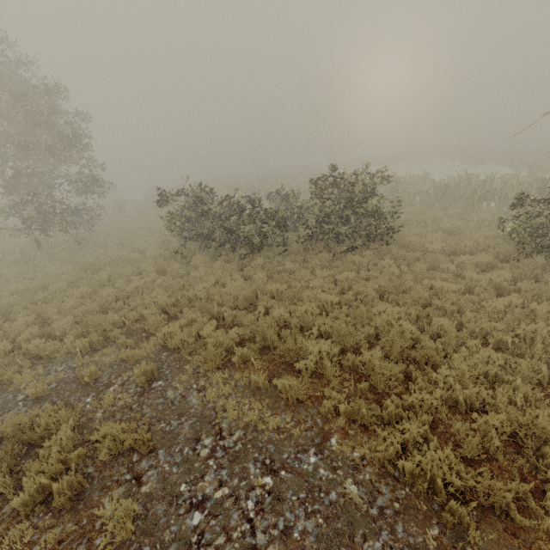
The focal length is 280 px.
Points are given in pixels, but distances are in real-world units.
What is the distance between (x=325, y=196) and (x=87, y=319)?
30.1 ft

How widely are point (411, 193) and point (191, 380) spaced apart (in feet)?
61.8

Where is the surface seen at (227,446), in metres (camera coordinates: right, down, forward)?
(-0.81, 2.92, 4.68)

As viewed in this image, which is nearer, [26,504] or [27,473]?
[26,504]

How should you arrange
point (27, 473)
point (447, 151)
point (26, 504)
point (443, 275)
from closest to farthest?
point (26, 504) < point (27, 473) < point (443, 275) < point (447, 151)

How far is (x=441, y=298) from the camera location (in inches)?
301

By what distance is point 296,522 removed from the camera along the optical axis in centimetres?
361

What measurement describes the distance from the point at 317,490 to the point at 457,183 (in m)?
19.0

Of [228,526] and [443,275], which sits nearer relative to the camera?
[228,526]

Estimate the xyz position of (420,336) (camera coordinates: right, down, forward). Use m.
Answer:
(3.22, 1.36, 6.07)

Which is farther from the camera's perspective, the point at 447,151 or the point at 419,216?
the point at 447,151

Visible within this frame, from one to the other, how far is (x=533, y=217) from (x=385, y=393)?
815 cm

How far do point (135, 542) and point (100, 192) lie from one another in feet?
65.8

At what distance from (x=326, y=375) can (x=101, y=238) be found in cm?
1964

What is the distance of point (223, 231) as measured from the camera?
1204 cm

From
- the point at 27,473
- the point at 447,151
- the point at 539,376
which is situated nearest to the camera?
the point at 27,473

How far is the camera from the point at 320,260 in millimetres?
10453

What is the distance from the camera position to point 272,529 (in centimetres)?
357

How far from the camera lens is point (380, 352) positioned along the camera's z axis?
18.2 ft

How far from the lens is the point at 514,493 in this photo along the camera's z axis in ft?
11.5

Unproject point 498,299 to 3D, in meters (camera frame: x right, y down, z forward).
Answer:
(5.29, 0.58, 6.52)
